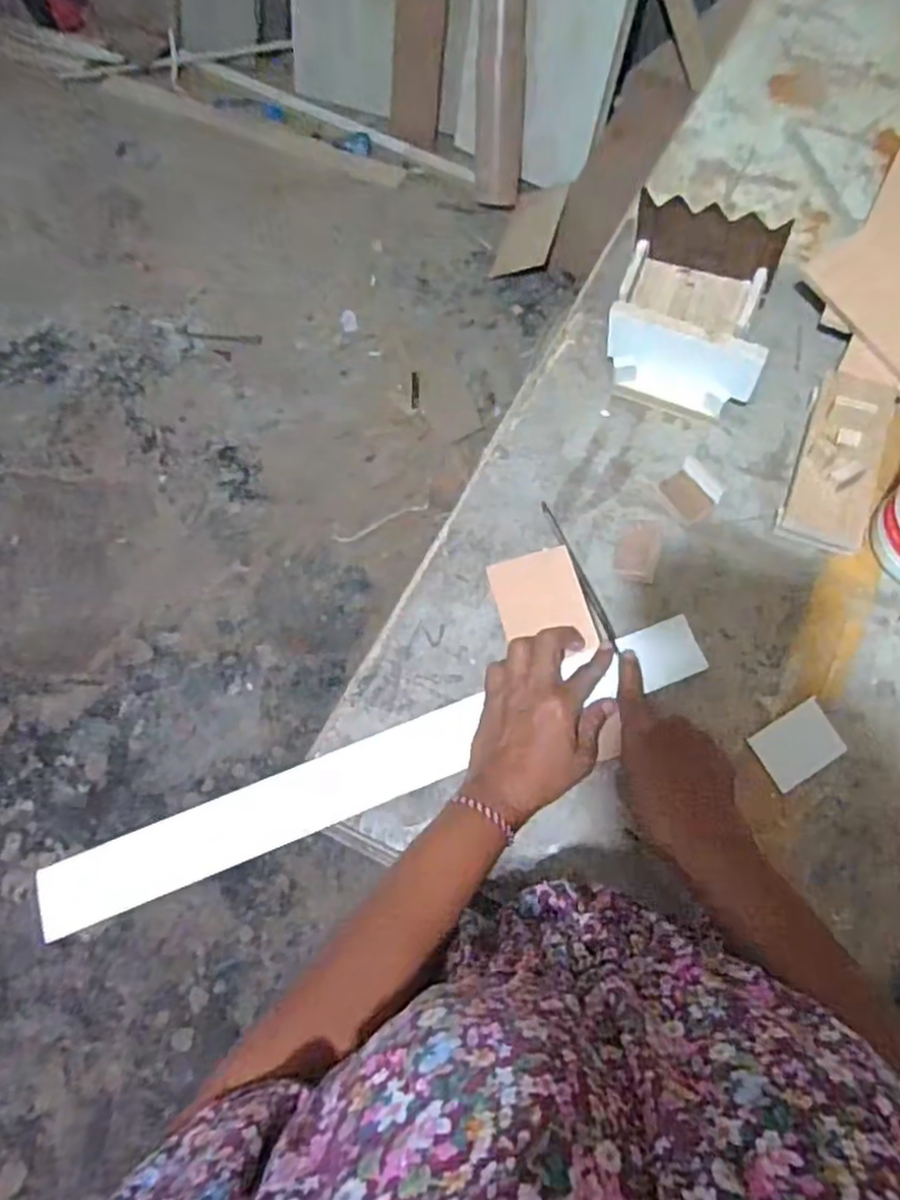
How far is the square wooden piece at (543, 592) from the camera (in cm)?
53.9
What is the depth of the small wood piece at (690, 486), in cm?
58.6
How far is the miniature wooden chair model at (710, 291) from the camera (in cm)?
61.5
